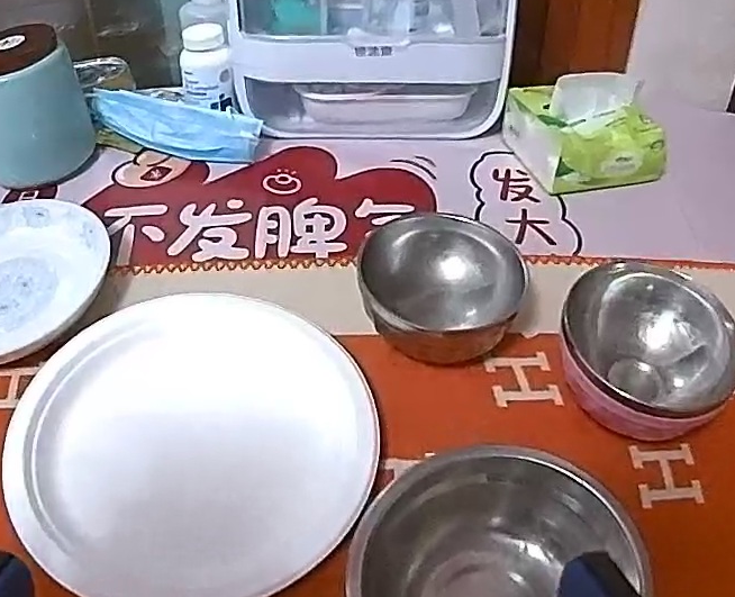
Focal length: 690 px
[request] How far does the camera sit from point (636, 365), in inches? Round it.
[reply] 17 inches from the camera.
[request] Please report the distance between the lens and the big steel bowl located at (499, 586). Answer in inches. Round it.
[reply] Depth: 13 inches.
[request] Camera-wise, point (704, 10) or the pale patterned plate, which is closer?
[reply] the pale patterned plate
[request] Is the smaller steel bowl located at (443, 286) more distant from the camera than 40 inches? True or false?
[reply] false
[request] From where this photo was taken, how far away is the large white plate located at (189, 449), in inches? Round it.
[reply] 16 inches or so.
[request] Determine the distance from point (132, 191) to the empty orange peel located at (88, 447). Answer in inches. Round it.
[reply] I can't find the empty orange peel in this picture.
